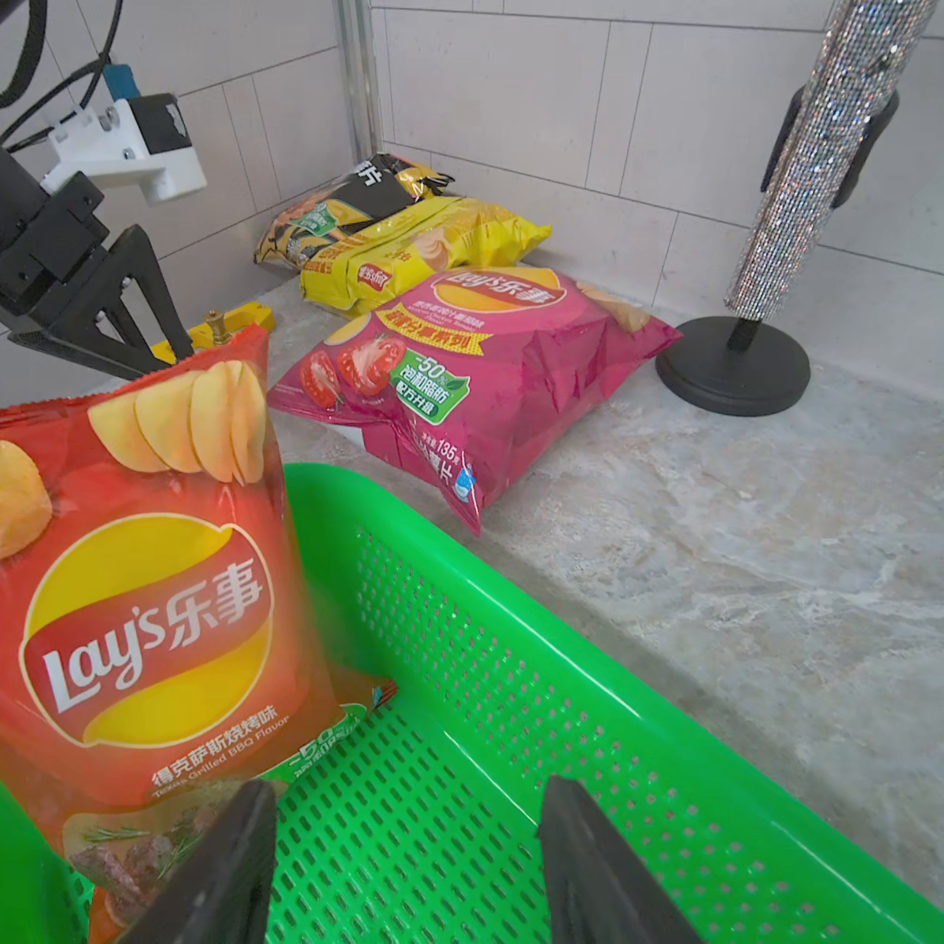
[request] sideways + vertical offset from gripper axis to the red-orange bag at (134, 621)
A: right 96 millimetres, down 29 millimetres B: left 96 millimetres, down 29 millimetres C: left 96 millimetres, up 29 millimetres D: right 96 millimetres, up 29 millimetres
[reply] B: left 96 millimetres, down 29 millimetres
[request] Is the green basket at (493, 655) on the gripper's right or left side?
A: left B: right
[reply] B: right
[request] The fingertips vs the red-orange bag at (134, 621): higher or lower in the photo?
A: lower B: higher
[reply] A: lower
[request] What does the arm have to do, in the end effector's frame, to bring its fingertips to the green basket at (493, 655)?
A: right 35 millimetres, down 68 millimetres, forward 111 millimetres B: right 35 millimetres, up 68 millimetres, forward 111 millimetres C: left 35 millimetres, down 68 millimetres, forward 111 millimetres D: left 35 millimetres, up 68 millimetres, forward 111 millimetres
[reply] A: right 35 millimetres, down 68 millimetres, forward 111 millimetres
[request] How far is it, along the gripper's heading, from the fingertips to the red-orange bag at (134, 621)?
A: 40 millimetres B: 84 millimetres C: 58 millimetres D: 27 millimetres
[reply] B: 84 millimetres
